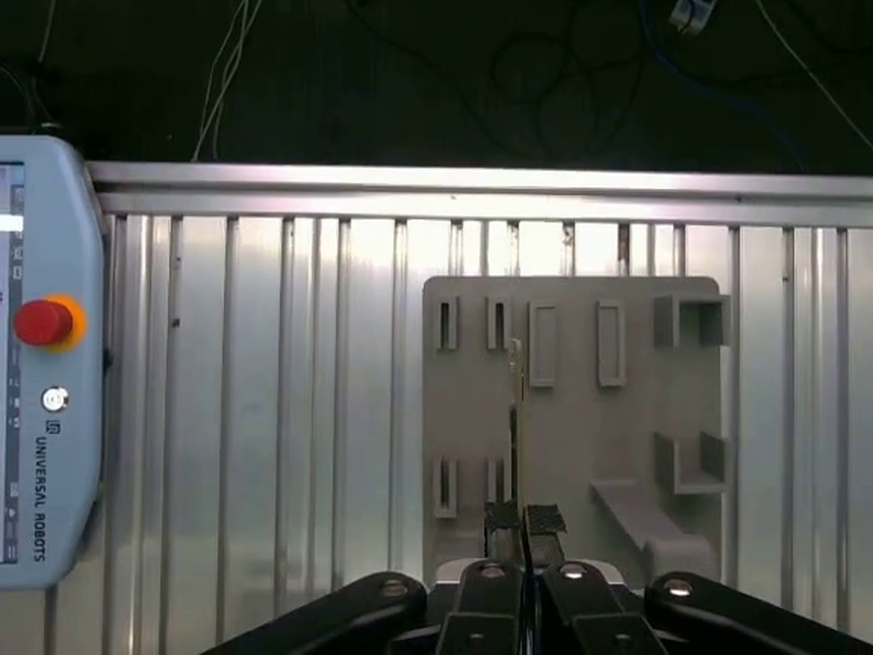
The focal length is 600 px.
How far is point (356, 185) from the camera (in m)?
0.427
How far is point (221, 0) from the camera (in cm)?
126.6
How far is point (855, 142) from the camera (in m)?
1.271
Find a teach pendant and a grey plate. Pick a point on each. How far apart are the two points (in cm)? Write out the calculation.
Teach pendant: at (44, 381), depth ≈ 38.5 cm
Grey plate: at (568, 428), depth ≈ 41.5 cm
Gap across the image ≈ 34.5 cm
Depth gap = 41.5 − 38.5 = 3.0 cm
Total distance = √(gap across the image² + depth gap²) = √(34.5² + 3.0²) = 34.6 cm
